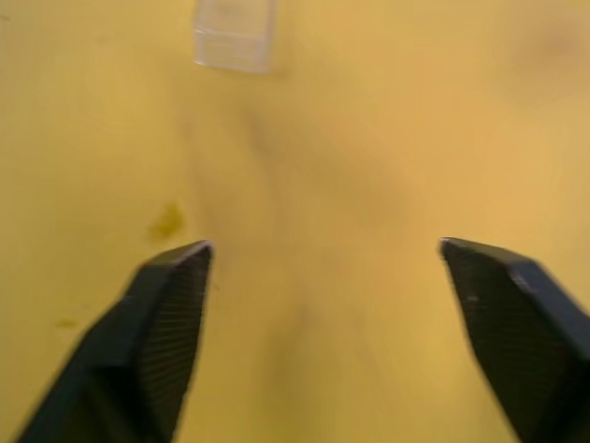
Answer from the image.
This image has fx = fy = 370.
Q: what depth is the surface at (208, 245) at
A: 101 mm
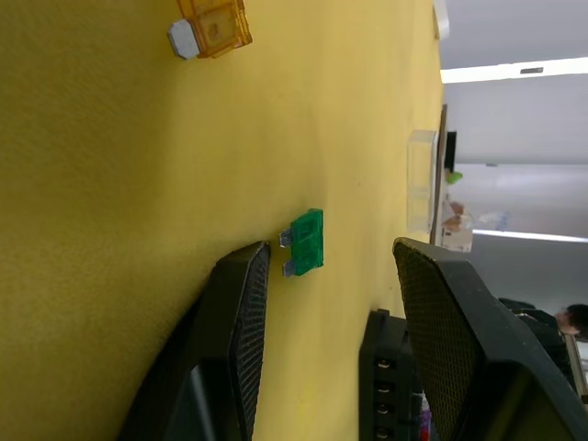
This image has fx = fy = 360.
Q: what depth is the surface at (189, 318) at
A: 67 mm
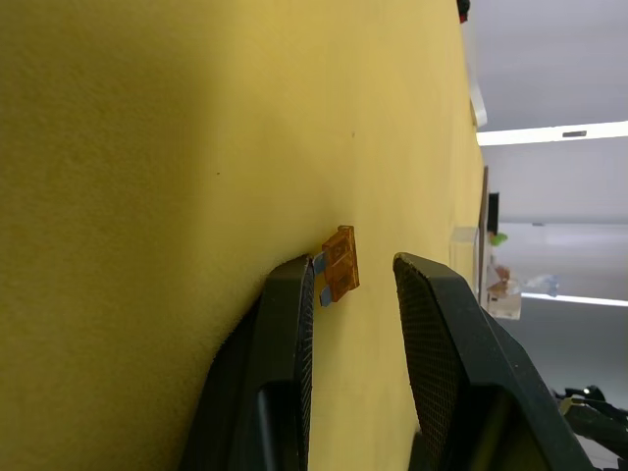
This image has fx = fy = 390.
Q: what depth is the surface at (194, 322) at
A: 67 mm
